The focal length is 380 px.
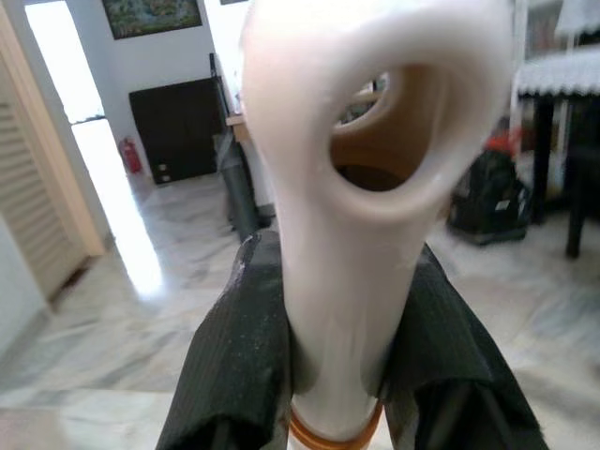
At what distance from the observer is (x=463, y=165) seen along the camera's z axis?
0.197ft

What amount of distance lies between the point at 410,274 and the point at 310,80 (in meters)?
0.03

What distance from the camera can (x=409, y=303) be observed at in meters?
0.07

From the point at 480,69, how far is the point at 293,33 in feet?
0.08

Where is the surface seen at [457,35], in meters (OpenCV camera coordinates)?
(0.019, -0.023, 0.046)

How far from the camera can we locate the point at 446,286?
0.08 m

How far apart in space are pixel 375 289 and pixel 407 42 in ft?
0.11

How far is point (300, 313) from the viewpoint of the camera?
0.201ft

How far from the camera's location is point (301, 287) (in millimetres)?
58

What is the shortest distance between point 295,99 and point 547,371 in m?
1.18

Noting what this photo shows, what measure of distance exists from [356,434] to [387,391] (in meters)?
0.02

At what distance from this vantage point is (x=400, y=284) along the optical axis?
5.9 centimetres

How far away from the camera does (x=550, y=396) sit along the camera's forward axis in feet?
3.03

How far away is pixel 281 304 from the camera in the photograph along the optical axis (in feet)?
0.22

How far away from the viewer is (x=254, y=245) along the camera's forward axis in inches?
3.14

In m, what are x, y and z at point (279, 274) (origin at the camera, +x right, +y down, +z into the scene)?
(-0.004, 0.009, 0.069)

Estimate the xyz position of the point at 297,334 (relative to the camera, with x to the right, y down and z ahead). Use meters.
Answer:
(-0.001, 0.019, 0.064)
